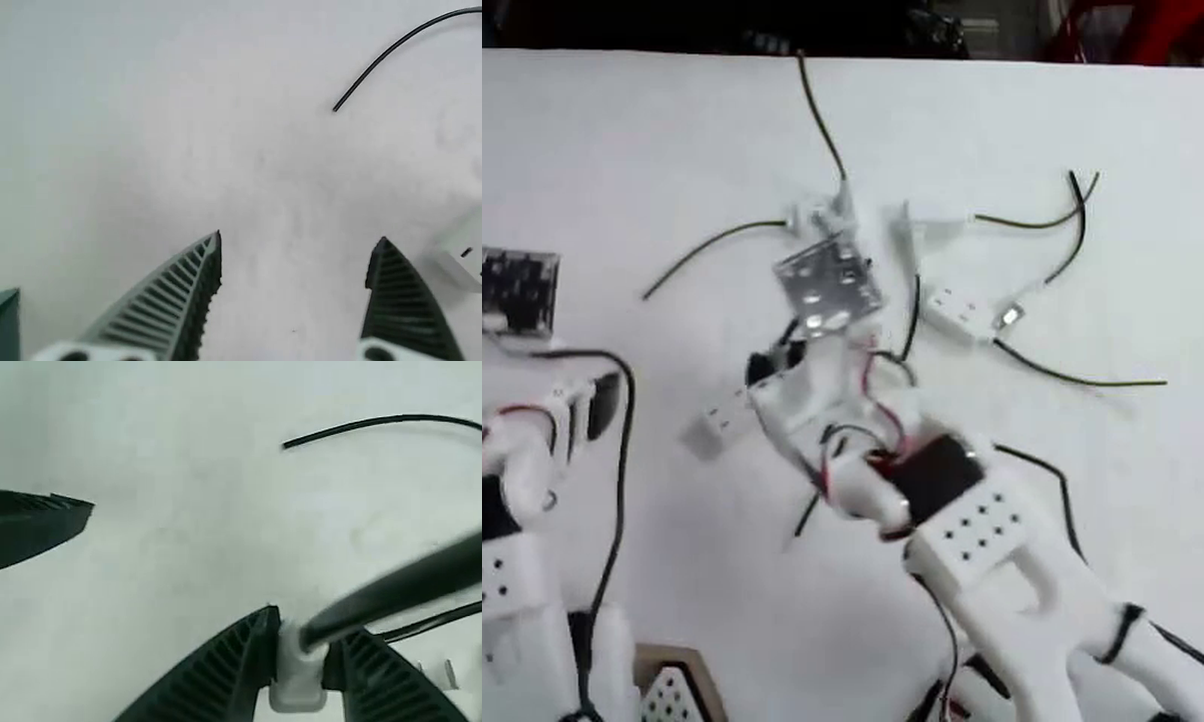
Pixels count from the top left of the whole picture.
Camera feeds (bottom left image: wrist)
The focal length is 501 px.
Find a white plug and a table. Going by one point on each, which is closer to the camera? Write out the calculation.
White plug: at (295, 687), depth ≈ 12.4 cm
Table: at (181, 367), depth ≈ 32.4 cm
Depths: 12.4 < 32.4
Closer: white plug
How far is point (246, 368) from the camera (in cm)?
31.8
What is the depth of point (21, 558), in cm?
24.0
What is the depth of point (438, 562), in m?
0.068
